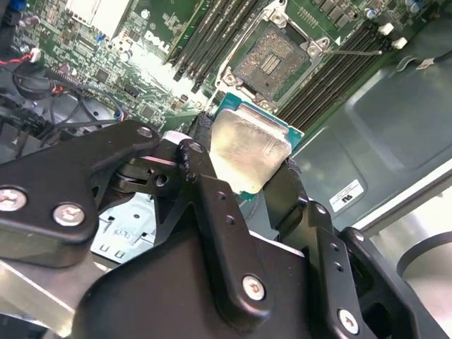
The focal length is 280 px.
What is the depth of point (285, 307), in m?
0.069
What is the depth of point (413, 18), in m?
0.253
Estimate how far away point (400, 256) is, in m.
0.341
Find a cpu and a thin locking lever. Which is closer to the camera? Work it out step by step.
Cpu: pixel (247, 150), depth: about 14.2 cm
Thin locking lever: pixel (354, 51), depth: about 26.4 cm
Comparison: 14.2 < 26.4
Closer to the camera: cpu
